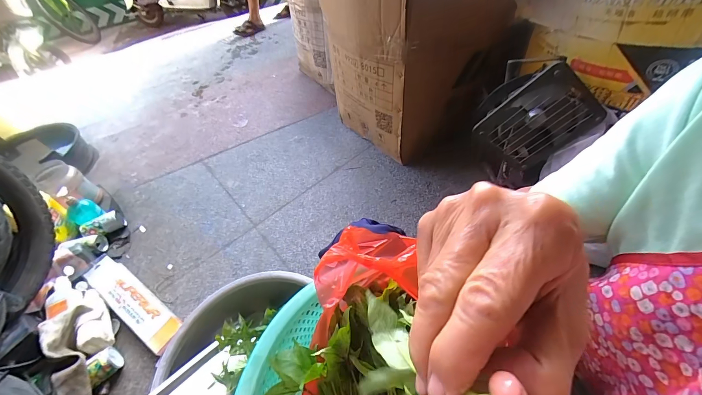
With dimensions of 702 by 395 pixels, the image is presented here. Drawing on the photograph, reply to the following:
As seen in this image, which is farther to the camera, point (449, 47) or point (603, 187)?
point (449, 47)

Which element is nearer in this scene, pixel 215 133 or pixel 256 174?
pixel 256 174

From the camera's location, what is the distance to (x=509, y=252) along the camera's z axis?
4.50 inches

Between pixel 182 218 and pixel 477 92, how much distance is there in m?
1.151

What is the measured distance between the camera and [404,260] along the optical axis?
306 mm

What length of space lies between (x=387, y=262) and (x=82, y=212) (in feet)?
3.813

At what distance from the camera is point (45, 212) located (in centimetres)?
78.2

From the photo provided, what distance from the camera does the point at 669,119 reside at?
7.58 inches

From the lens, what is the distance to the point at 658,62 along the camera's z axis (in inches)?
23.70

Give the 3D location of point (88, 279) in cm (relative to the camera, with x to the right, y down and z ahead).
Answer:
(-75.6, 23.6, 86.6)

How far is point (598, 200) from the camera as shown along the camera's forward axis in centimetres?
24.4

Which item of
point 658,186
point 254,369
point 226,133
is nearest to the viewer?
point 658,186

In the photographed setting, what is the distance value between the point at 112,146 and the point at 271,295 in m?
1.051

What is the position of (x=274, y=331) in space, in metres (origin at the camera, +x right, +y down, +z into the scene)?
(-0.076, 0.133, 0.298)

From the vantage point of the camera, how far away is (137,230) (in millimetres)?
1023

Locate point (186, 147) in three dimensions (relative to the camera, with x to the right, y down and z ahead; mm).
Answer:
(-693, -212, 1271)

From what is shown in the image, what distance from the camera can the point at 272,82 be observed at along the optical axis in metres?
1.571

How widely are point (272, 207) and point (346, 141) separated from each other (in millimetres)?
426

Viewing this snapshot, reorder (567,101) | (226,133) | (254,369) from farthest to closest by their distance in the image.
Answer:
(226,133)
(567,101)
(254,369)

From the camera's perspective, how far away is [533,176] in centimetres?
91.3

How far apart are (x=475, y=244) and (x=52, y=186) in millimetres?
1314

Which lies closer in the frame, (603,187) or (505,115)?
(603,187)

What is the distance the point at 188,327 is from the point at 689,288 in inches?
31.86
